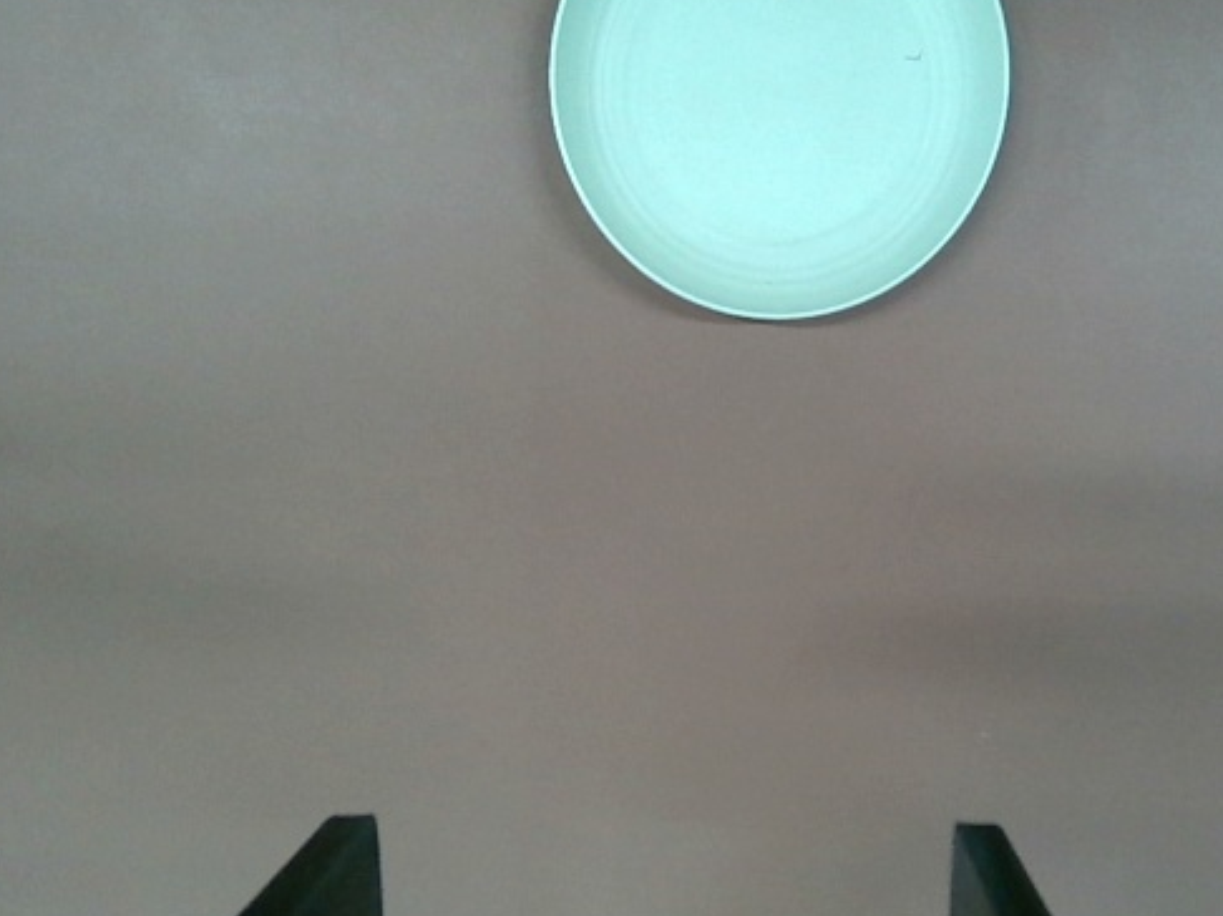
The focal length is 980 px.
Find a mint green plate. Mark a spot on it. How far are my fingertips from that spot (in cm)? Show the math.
Where the fingertips would meet: pixel (674, 844), depth ≈ 16.4 cm
Mint green plate: pixel (778, 69), depth ≈ 49.5 cm
Ahead = object depth − fingertip depth = 49.5 − 16.4 = 33.1 cm
Right of the fingertips ≈ 3.1 cm
Down from the fingertips ≈ -27.4 cm
Total distance = √(ahead² + right² + down²) = √(33.1² + 3.1² + (-27.4)²) = 43.1 cm
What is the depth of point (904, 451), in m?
0.546
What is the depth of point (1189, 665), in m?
0.578
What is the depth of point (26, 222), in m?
0.510
